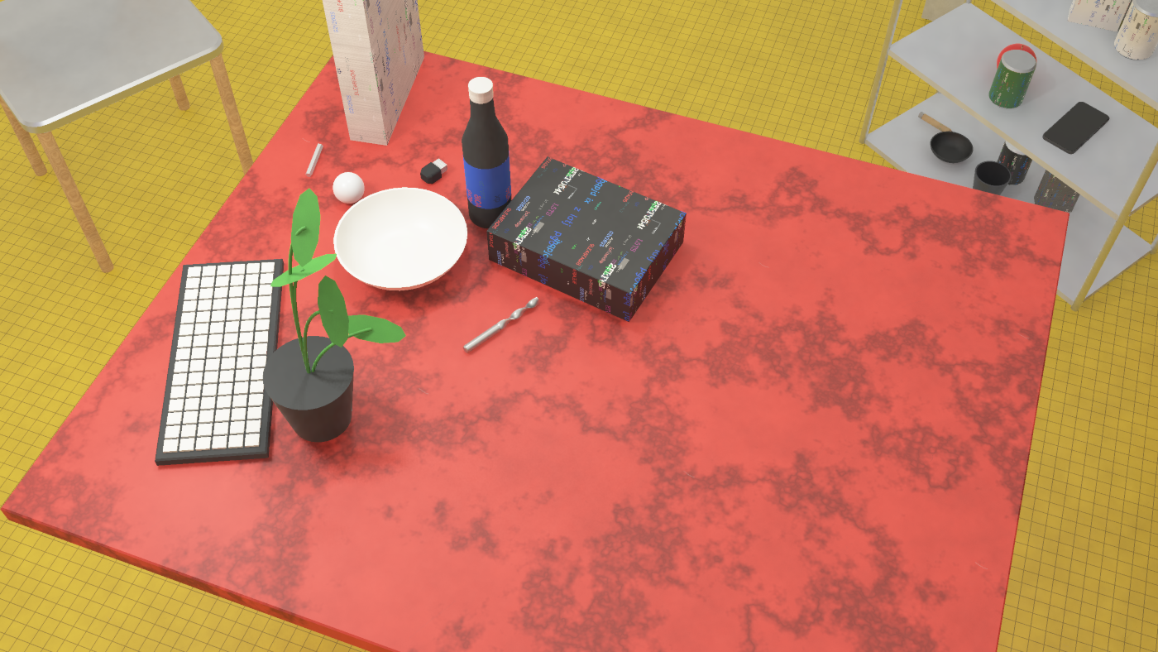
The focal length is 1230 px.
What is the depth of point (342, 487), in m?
1.430
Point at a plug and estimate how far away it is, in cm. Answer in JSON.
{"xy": [433, 171], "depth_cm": 171.2}
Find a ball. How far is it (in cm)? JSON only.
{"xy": [348, 188], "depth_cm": 166.9}
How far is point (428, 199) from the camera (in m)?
1.656
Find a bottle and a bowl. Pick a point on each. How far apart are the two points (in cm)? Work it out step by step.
Bottle: pixel (485, 157), depth: about 156.6 cm
Bowl: pixel (400, 238), depth: about 165.8 cm
Difference across the image: about 15.6 cm
Depth difference = 165.8 - 156.6 = 9.2 cm
Distance = sqrt(difference across the image^2 + depth difference^2) = sqrt(15.6^2 + 9.2^2) = 18.1 cm
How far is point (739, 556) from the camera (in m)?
1.379
